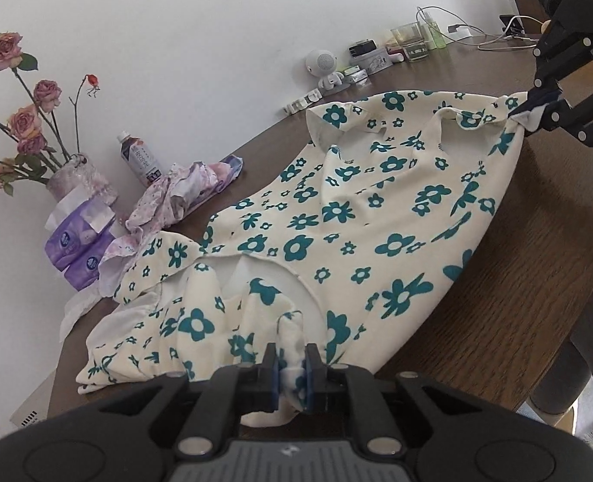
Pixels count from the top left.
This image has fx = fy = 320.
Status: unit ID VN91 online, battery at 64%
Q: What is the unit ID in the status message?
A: VN91
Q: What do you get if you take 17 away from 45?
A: 28
Q: Check whether the distance from the camera to the brown wooden table seen at (486,309) is below 0.08 m. Return a boolean.
A: false
Q: How much deeper does the point seen at (140,158) sit in the image than the spot at (474,73)? [m]
A: 0.189 m
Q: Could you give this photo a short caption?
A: Robot grippers handling a floral garment
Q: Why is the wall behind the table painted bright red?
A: The wall isn't red; it's a plain whitish color.
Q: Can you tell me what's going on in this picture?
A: Black grippers are at a dark wooden table where a cream fabric item with teal flowers is spread out, with pink flowers and assorted small items along the wall.
Q: Can you tell how far the crumpled pink cloth seen at (179,193) is from the camera? [m]
A: 0.495 m
